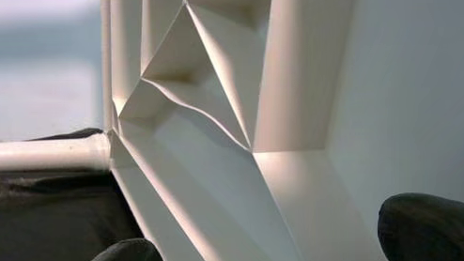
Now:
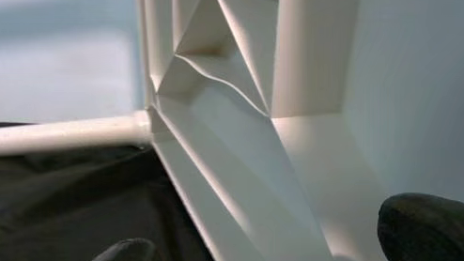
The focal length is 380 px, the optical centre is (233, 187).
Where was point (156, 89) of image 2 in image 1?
[118, 113]
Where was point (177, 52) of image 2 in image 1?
[145, 75]
